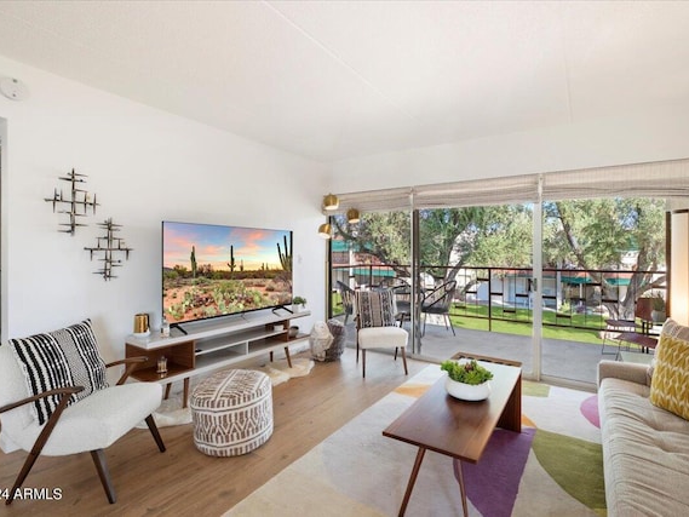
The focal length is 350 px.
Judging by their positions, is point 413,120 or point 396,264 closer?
point 413,120

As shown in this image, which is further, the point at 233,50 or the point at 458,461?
the point at 233,50

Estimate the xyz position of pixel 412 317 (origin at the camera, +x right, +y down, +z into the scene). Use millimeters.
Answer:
(842, 728, 4274)

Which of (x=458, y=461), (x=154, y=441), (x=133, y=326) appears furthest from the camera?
(x=133, y=326)

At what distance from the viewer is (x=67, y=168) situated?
267 cm

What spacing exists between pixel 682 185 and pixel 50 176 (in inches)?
191

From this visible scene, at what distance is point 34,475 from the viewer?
2.11 m

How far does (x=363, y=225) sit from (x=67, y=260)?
329 centimetres

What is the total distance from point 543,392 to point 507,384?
1.16 m

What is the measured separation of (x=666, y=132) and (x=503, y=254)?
2.41 m

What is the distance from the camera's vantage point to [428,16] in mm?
1792

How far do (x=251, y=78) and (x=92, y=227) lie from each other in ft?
5.47

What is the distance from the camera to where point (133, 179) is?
119 inches

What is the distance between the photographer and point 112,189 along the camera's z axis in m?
2.89

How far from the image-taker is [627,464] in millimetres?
1421

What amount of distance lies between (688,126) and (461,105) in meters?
1.85

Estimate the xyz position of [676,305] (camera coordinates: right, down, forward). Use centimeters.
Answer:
(262, 37, 263)

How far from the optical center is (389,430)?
1730 mm

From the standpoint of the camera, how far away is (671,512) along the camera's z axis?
1.16m

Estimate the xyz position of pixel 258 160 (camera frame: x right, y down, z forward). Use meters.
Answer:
(-0.96, -1.11, 4.03)

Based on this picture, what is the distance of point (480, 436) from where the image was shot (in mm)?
1643

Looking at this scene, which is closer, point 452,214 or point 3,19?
point 3,19

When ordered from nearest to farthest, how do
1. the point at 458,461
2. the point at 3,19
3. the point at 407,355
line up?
1. the point at 458,461
2. the point at 3,19
3. the point at 407,355
